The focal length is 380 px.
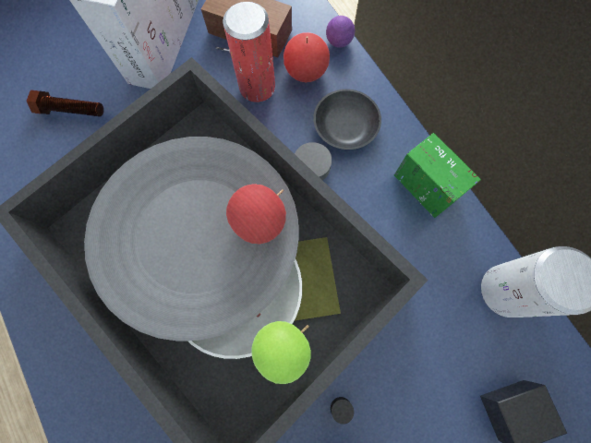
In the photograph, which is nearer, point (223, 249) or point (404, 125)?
point (223, 249)

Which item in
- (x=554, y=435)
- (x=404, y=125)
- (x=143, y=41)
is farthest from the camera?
(x=404, y=125)

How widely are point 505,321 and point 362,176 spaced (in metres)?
0.257

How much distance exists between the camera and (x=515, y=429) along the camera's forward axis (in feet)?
1.328

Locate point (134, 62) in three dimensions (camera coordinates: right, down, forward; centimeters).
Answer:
(-21.5, -21.3, 51.2)

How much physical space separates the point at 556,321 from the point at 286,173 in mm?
383

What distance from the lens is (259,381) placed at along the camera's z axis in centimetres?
45.7

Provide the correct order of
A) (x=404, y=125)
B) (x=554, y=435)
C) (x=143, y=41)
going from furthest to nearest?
(x=404, y=125) → (x=143, y=41) → (x=554, y=435)

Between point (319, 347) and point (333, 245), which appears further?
point (333, 245)

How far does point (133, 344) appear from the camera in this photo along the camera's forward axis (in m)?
0.444

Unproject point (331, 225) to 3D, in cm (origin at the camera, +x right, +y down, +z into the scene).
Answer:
(4.7, 0.5, 50.8)

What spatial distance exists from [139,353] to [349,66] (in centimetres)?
48.3

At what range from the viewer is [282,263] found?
0.438 m

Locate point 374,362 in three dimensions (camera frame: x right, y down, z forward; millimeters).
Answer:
(96, 171, 465)

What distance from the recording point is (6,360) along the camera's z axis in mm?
1139

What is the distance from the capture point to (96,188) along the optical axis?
52.5cm

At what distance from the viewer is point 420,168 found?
0.460 m

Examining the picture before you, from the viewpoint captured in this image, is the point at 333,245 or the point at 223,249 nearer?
the point at 223,249

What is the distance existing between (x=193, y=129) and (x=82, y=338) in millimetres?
309

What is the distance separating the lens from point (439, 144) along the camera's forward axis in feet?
1.530

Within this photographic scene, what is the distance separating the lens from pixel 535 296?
37.8 cm

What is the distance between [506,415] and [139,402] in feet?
1.351
